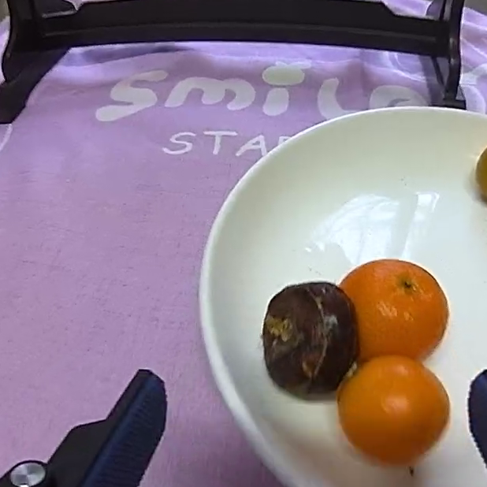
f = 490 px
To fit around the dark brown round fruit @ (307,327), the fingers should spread 1.4in.
